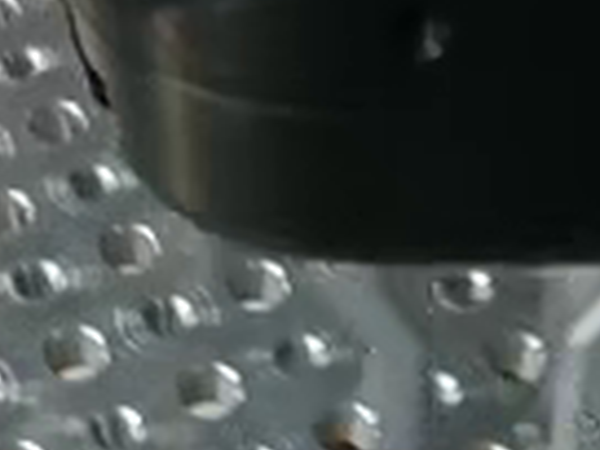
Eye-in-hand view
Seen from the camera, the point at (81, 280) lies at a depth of 199 millimetres.
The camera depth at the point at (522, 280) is 201 millimetres.
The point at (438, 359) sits 192 millimetres from the camera.
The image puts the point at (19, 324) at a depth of 194 millimetres.
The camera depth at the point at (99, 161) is 213 millimetres.
